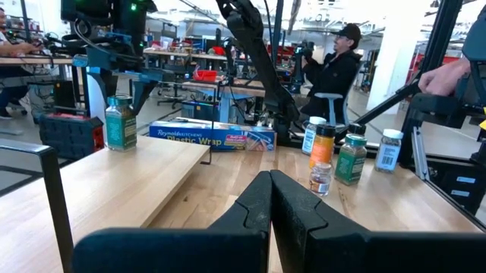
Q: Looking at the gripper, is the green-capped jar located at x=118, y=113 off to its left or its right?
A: Left.
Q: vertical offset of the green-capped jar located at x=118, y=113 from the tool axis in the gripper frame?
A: 0.06 m down.
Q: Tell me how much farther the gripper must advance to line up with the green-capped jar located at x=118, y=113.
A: 0.36 m.
